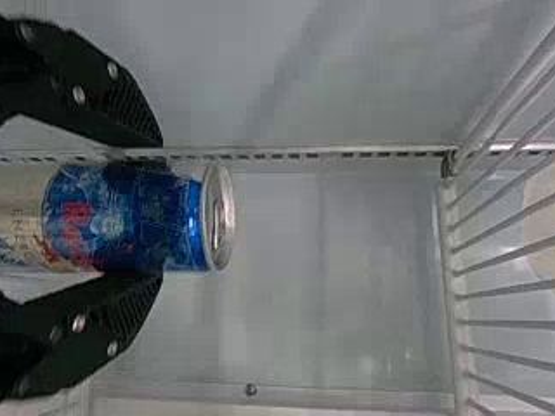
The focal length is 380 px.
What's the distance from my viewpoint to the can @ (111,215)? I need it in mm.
154 millimetres
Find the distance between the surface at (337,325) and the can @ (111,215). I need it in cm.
20.6 centimetres
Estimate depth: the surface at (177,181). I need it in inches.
6.2 inches
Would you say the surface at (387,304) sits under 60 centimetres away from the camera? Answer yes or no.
yes
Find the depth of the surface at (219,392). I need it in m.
0.298 metres
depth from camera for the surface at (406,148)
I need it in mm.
287 millimetres
